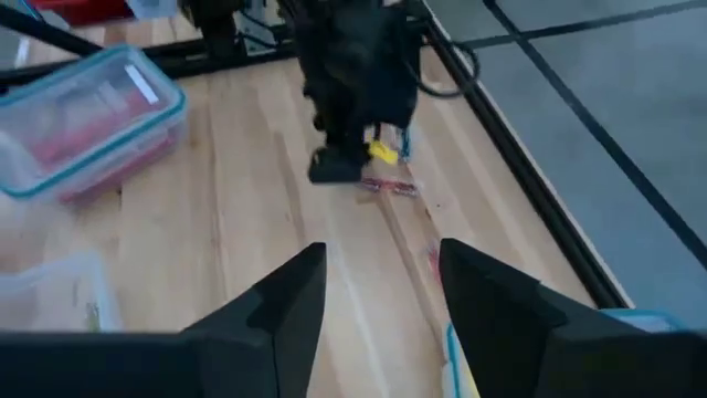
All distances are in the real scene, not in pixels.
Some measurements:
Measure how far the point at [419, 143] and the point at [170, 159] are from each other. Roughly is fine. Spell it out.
three hundred sixty-seven millimetres
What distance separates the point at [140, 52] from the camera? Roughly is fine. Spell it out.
five hundred twenty-eight millimetres
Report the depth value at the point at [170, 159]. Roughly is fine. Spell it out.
five hundred twenty-four millimetres
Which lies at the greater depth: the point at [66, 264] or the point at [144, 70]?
the point at [144, 70]
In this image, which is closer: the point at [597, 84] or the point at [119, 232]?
the point at [119, 232]
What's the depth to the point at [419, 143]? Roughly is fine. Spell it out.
five hundred thirty-eight millimetres
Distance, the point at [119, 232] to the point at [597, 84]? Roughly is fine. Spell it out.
two thousand one hundred thirty-six millimetres
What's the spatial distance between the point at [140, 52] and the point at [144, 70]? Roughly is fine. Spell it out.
thirty-nine millimetres
